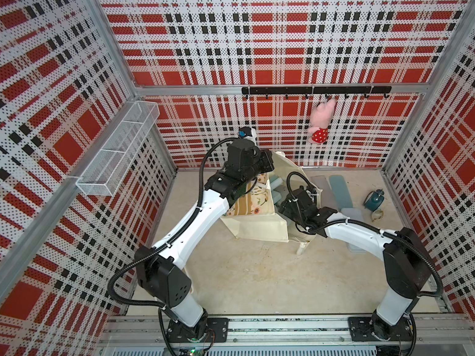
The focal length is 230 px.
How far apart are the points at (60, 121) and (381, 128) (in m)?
1.211
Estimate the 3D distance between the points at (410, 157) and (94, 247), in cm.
132.9
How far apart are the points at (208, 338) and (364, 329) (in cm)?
51.4
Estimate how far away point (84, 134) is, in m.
0.685
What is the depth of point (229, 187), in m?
0.541
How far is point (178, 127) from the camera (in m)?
1.078
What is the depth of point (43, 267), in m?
0.559
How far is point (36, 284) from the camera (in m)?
0.542
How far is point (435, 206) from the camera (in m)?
0.913
